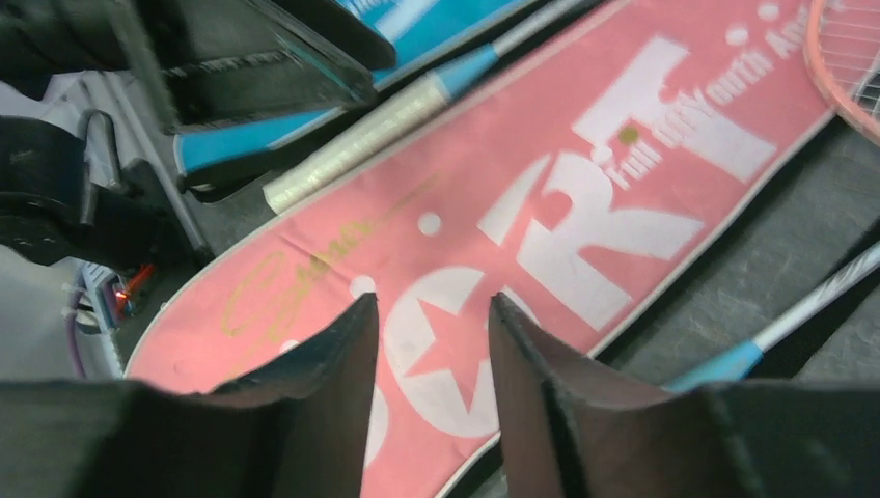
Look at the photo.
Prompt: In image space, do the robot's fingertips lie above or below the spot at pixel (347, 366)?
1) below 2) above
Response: 2

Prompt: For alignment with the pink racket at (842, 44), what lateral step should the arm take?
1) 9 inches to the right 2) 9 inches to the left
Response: 1

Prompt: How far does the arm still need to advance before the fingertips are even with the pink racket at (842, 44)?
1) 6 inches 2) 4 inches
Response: 1

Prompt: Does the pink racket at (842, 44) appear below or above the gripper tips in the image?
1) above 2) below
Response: 1

